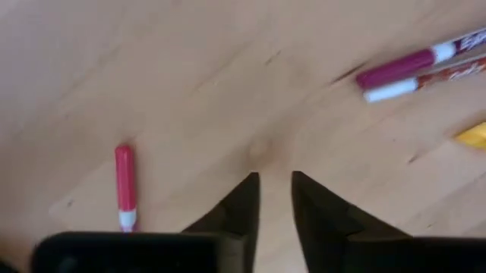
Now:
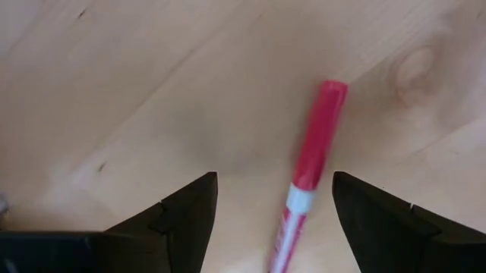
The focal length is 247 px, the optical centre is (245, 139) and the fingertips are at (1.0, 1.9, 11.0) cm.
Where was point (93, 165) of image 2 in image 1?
[64, 202]
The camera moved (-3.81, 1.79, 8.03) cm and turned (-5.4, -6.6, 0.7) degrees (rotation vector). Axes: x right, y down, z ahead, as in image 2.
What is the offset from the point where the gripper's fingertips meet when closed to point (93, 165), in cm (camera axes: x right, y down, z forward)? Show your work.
In image 1: (64, 202)
Lens distortion: small, but the point shifts too little to triangulate reliably
Estimated depth ≈ 12.1 cm
Right of the camera = (x - centre x) · depth / focal length = (93 - 245) · 12.1 / 247 = -7.4 cm
Down from the camera = (y - centre y) · depth / focal length = (165 - 139) · 12.1 / 247 = 1.3 cm
Offset = (right, down, depth) - fingertips = (-7.4, 1.3, 12.1) - (1.0, 1.9, 11.0) = (-8.4, -0.6, 1.1) cm
Between the fingers? no
